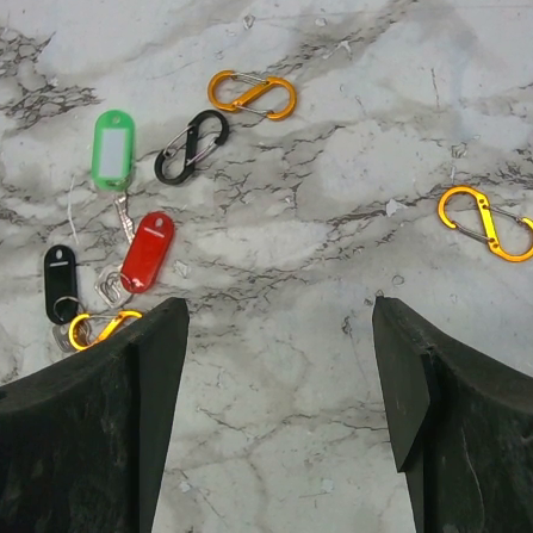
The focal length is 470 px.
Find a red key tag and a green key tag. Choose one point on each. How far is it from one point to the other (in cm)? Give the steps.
Red key tag: at (154, 234), depth ≈ 27.0 cm
Green key tag: at (112, 142), depth ≈ 27.5 cm
Difference across the image ≈ 6.0 cm
Depth difference = 27.5 - 27.0 = 0.5 cm
Straight-line distance = √(difference across the image² + depth difference²) = √(6.0² + 0.5²) = 6.0 cm
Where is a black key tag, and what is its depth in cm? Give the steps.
Pixel: (62, 305)
Edge pixels: (58, 245), (63, 323)
Size in the image = √((63 - 58)² + (323 - 245)²) = 78 px
Actual size ≈ 4.7 cm
Distance = focal length · actual size / size in the image = 470 · 4.7 / 78 = 28.3 cm
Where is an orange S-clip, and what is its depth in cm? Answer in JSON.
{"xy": [491, 237], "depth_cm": 22.7}
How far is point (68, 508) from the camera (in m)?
0.072
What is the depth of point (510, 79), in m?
0.231
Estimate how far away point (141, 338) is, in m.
0.105
